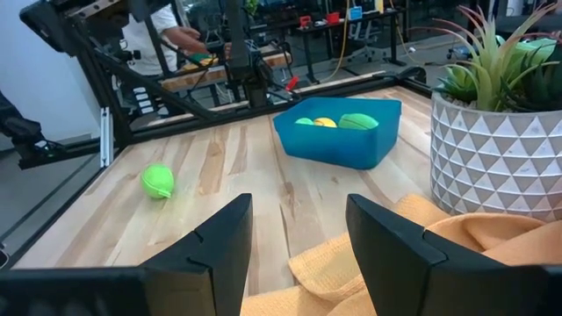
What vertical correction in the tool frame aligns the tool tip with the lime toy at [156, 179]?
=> Down: 137mm
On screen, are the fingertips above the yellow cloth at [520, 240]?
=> Yes
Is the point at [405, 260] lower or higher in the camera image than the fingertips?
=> Lower
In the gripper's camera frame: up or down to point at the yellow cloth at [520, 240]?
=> Down
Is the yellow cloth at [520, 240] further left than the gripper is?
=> No
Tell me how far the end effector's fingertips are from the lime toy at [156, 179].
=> About 403mm
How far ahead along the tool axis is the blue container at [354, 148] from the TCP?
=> About 290mm
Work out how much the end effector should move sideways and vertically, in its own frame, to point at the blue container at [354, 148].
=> Right: 95mm, down: 76mm
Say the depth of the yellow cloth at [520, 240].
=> About 227mm
